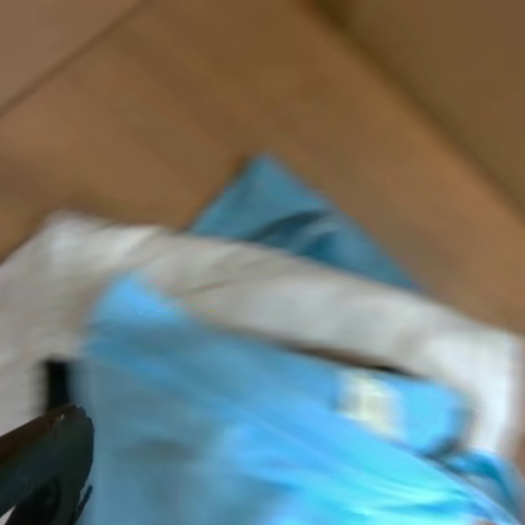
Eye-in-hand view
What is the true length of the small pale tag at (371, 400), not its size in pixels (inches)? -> 1.2 inches
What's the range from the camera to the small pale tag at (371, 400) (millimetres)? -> 218 millimetres
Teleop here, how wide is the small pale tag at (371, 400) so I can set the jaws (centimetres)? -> 2.0 centimetres
